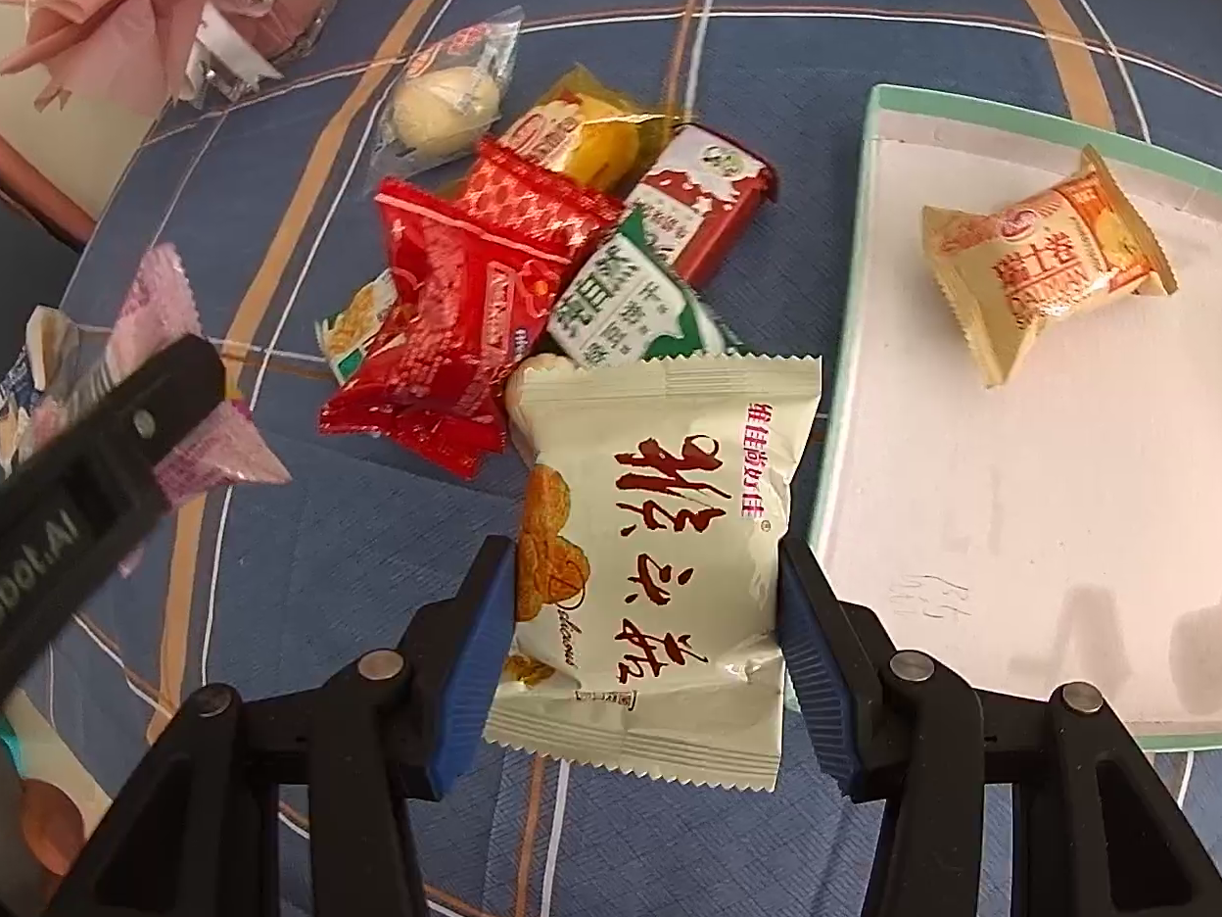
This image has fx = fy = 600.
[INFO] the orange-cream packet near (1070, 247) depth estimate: 15.5 cm
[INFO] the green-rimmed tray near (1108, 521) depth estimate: 15.7 cm
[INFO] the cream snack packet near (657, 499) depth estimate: 10.9 cm
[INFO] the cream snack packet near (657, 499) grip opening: 4.8 cm
